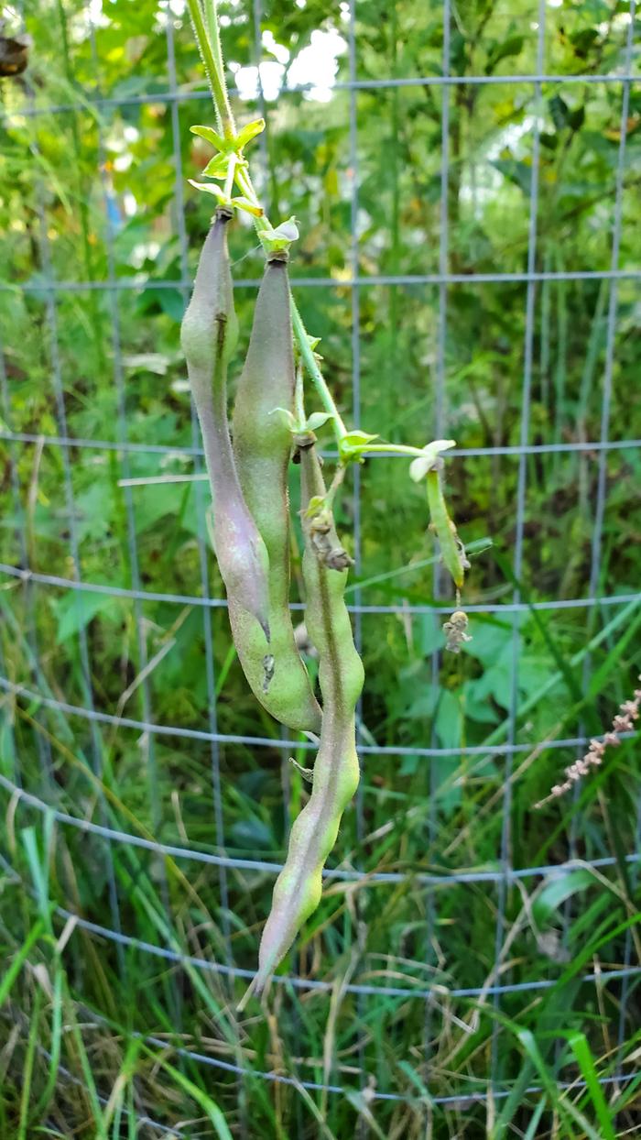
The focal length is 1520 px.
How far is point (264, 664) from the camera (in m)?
0.37
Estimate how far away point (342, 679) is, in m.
0.37
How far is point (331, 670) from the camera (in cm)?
37.2
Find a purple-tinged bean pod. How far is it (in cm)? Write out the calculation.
Location: (331, 747)
Endpoints: (239, 1007), (312, 446)
Apparent span = sqrt((312 - 239)**2 + (1007 - 446)**2) = 566 px
True span ~ 14.0 cm
Distance from the camera = focal length * true span / apparent span = 1520 * 14.0 / 566 = 37.6 cm
